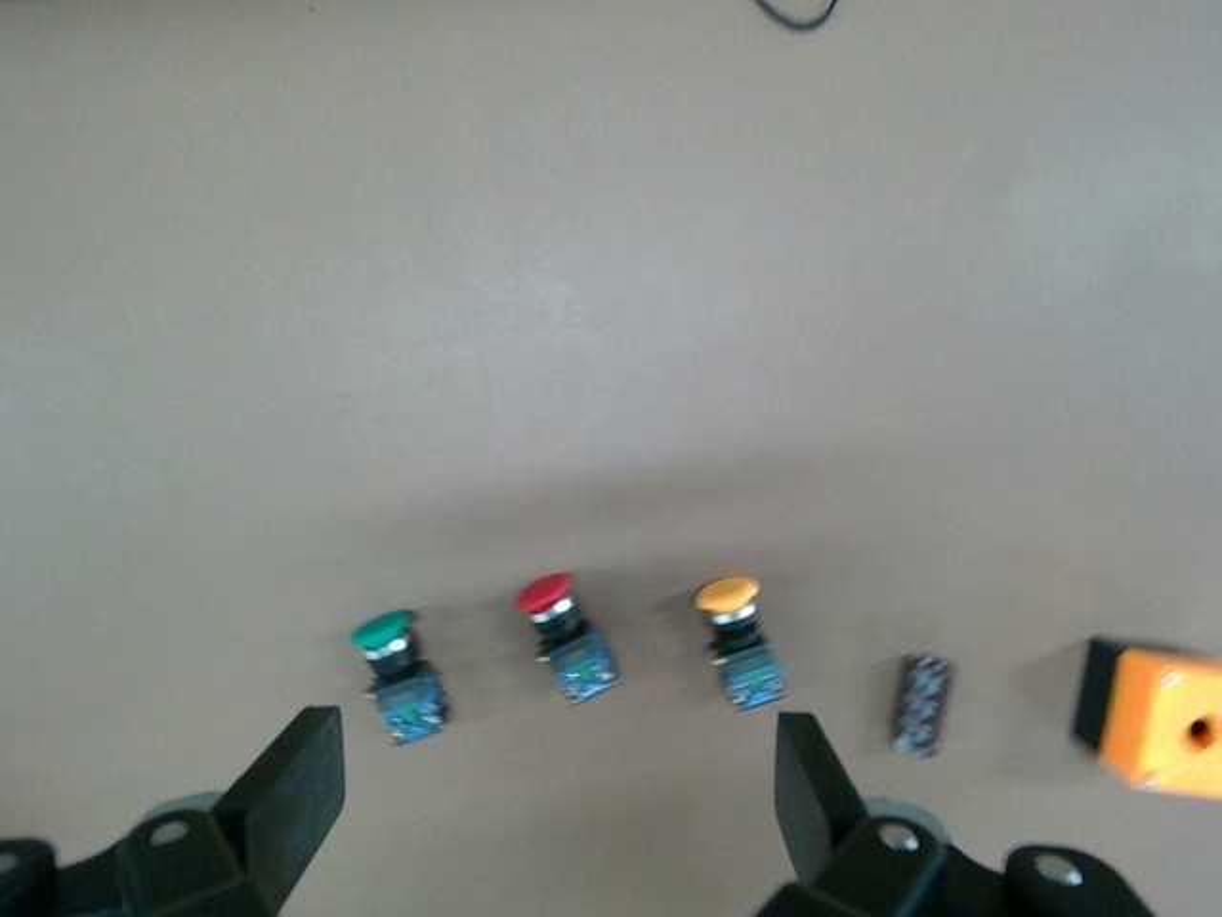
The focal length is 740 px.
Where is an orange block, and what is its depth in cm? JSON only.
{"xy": [1156, 713], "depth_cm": 45.3}
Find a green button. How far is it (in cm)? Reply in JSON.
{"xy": [392, 669], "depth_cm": 46.6}
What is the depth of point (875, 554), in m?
0.500
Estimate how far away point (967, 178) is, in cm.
47.9
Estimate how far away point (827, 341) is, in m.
0.485
